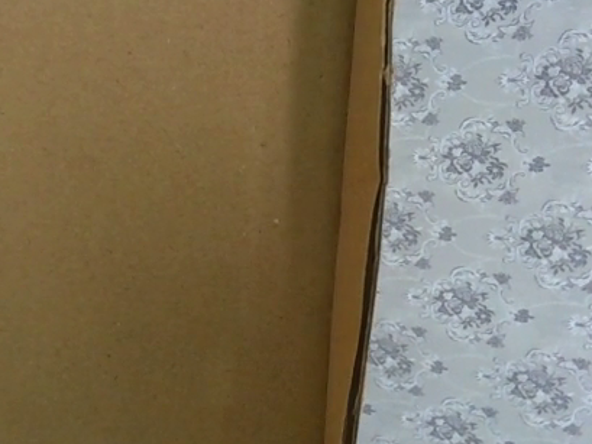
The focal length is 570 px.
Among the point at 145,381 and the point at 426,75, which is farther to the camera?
the point at 426,75

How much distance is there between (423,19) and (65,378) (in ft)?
1.270

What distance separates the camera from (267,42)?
11.7cm

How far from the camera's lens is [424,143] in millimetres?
448

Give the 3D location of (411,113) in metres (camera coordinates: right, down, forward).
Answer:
(0.092, -0.085, 0.449)

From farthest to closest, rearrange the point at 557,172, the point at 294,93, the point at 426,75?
the point at 426,75 > the point at 557,172 > the point at 294,93

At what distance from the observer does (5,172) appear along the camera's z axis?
0.131 metres

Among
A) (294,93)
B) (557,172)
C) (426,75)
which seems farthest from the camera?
(426,75)

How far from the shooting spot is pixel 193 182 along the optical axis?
12.3cm

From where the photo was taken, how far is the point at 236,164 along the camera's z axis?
120 millimetres

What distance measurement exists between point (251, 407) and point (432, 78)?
36.8 centimetres

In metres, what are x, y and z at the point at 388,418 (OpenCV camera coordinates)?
(0.085, 0.181, 0.503)

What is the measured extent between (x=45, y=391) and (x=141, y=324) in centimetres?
3.0

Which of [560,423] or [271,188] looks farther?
[560,423]

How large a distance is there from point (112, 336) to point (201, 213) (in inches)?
1.39

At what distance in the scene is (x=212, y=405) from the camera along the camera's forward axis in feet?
0.404

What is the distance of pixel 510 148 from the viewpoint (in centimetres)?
41.3

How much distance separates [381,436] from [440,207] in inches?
8.81

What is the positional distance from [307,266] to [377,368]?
0.412 meters

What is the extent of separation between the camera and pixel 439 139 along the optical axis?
17.35 inches

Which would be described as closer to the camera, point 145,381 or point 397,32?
point 145,381

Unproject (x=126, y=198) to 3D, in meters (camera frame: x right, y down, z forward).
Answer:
(-0.037, -0.005, 0.126)

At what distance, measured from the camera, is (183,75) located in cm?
12.2
